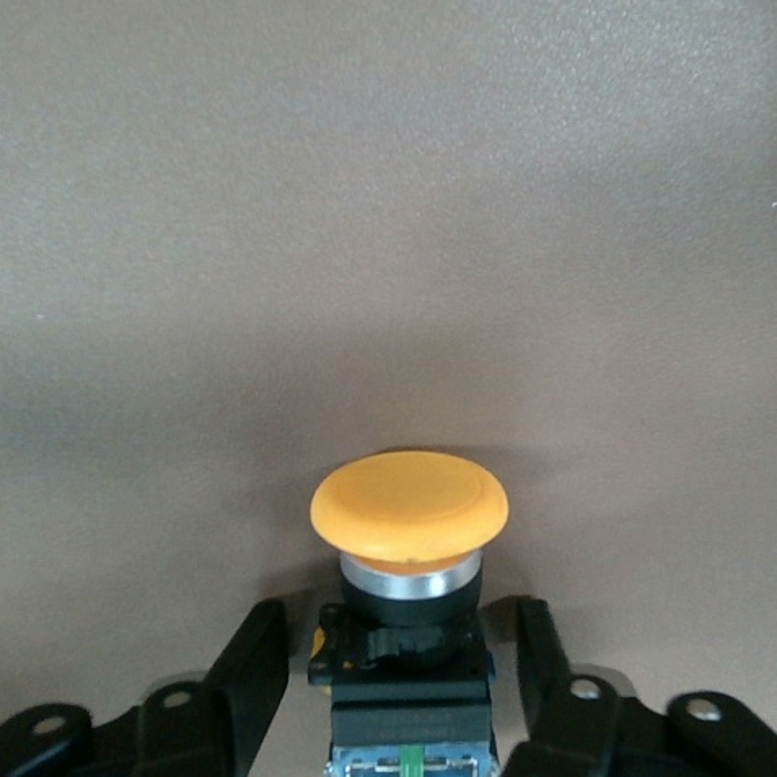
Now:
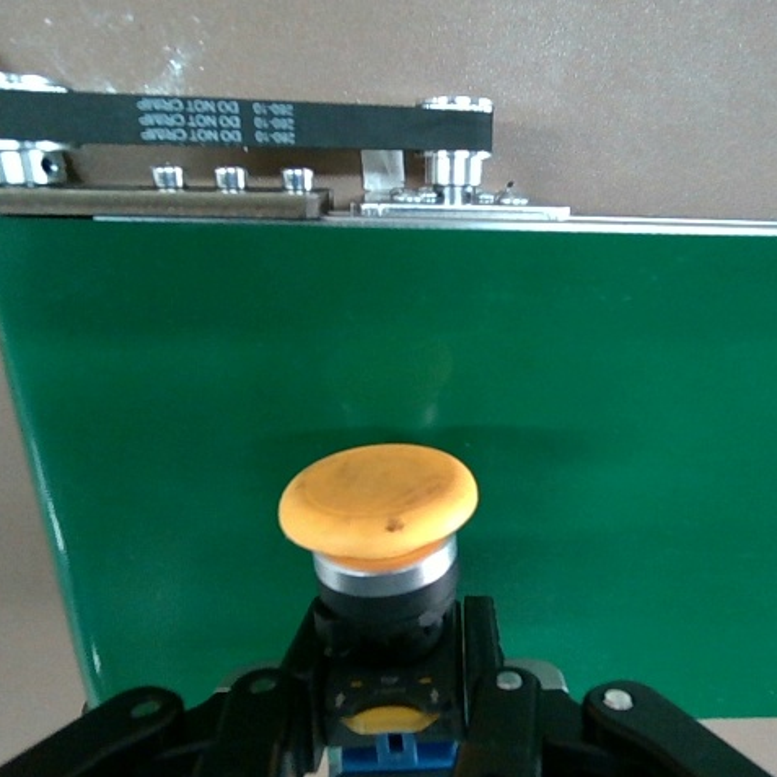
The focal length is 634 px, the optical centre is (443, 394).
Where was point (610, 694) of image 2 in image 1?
on the gripper
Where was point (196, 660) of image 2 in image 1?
out of view
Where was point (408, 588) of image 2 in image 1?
moved
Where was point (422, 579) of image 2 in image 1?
moved
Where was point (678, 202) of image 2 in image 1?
out of view
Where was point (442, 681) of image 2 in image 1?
moved
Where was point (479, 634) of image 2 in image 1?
on the gripper
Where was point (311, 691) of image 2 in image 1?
on the gripper
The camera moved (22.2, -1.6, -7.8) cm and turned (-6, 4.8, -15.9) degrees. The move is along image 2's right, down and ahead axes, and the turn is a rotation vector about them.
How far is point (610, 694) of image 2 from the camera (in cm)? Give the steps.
Match in image 1: it moves with the camera, so can't triangulate
Estimated depth ~ 10.9 cm
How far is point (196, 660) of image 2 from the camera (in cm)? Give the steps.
Match in image 1: out of view, so can't triangulate
Estimated depth ~ 17.9 cm
